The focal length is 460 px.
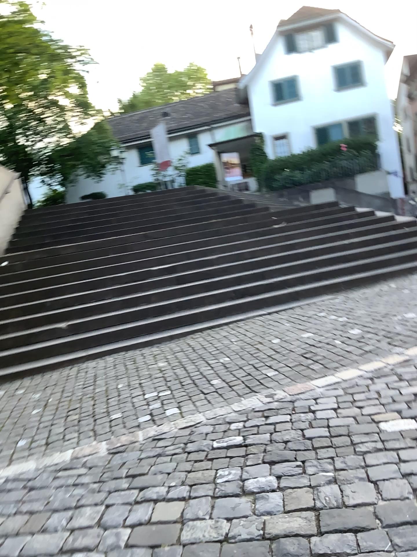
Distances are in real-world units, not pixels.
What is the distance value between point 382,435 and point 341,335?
2.07 meters

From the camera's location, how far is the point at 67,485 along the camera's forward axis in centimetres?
271

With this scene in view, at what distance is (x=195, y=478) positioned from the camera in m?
2.48

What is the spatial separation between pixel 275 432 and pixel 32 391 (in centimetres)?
280

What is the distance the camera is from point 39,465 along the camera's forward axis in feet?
9.98

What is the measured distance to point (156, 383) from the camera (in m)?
4.18

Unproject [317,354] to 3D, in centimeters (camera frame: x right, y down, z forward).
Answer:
(98, 73, 414)

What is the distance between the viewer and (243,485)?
91.5 inches

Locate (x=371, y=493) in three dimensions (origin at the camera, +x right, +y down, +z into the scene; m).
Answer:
(0.72, 0.98, 2.05)

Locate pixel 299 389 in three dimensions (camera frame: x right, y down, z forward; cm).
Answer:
(69, 87, 345)

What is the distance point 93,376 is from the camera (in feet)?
15.4

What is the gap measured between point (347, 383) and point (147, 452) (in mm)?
1511

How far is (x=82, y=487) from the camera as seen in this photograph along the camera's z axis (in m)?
2.65

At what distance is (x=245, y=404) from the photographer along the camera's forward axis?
3357 millimetres

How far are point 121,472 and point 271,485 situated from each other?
37.2 inches

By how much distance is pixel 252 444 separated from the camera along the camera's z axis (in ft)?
9.01
